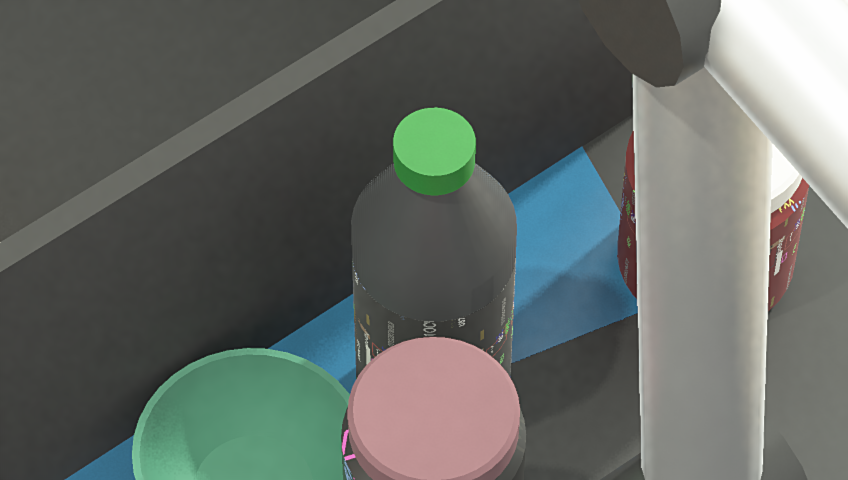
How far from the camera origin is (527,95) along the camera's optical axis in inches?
52.71

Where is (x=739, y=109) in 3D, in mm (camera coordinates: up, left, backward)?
(39, -94, -970)

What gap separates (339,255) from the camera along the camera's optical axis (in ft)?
4.374

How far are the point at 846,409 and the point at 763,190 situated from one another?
34.1cm

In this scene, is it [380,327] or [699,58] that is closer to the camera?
[699,58]

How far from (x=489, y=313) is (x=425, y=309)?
0.030 metres

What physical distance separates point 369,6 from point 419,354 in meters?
0.296

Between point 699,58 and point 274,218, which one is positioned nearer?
point 699,58

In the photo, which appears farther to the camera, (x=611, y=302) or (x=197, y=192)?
(x=611, y=302)

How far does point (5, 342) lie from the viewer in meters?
1.210

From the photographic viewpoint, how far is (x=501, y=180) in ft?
4.526

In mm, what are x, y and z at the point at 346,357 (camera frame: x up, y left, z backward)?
(-49, 32, -1349)

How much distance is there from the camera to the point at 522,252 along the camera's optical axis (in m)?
1.377

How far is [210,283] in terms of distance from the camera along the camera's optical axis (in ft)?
4.198

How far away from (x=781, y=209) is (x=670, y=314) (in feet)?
0.820

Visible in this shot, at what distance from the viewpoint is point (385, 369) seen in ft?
3.882

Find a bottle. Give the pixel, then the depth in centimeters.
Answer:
(433,245), 120.2 centimeters

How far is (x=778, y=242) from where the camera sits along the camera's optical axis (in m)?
1.307
